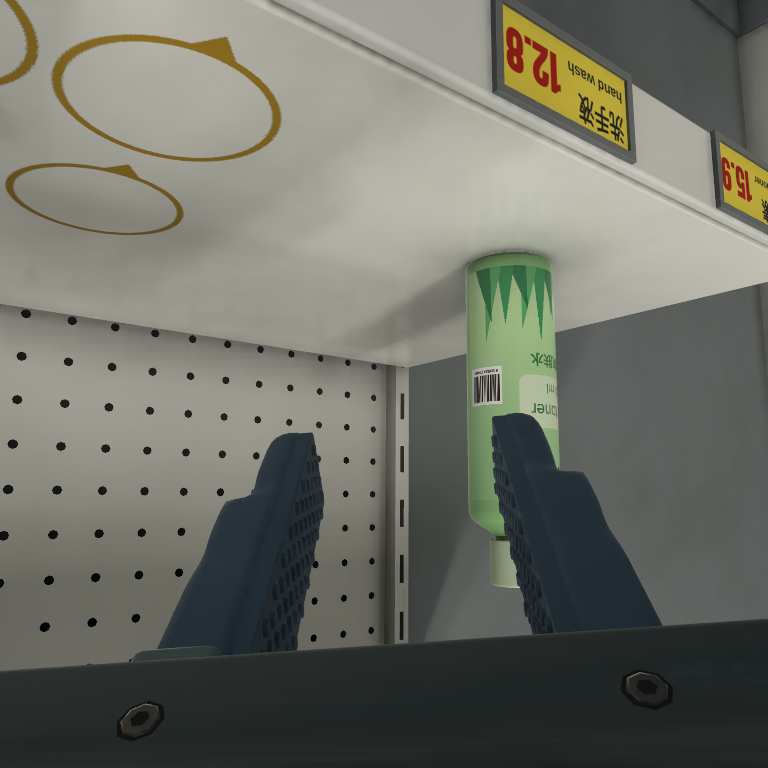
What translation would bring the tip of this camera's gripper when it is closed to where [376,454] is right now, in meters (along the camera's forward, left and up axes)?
(0.469, 0.012, -0.048)

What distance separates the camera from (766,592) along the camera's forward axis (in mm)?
1134

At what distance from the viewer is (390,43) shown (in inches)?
7.47

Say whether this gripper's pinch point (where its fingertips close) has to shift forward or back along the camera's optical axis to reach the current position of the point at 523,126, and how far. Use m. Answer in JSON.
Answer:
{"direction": "forward", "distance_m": 0.068}

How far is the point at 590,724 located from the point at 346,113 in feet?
0.662

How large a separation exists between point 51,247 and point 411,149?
0.205 meters

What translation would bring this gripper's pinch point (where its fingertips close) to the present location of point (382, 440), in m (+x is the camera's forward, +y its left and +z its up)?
(0.476, 0.007, -0.035)

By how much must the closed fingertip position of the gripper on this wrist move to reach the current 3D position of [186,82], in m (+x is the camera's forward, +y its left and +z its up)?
(0.042, 0.066, 0.110)

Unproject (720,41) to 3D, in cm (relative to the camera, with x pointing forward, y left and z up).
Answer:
(131.2, -65.8, 66.9)

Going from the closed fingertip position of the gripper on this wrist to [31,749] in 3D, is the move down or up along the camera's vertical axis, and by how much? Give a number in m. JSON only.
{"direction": "down", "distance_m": 0.018}

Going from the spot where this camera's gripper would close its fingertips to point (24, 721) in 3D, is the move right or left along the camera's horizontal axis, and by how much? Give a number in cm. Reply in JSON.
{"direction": "left", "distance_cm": 4.3}

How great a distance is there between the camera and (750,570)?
43.76 inches

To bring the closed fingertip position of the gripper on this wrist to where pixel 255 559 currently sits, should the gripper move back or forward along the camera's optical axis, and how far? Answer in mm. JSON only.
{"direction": "back", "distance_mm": 49}

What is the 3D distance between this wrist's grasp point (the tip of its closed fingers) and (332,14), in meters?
0.119

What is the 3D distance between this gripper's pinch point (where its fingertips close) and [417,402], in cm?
56.4

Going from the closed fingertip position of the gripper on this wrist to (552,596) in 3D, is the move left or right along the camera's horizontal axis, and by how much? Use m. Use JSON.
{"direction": "right", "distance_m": 0.019}

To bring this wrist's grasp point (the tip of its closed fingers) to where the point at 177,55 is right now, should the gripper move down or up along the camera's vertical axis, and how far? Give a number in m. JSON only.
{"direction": "up", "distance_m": 0.113}

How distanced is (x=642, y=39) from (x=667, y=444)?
679 mm

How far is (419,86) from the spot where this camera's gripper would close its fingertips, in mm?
118

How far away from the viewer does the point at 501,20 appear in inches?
8.55
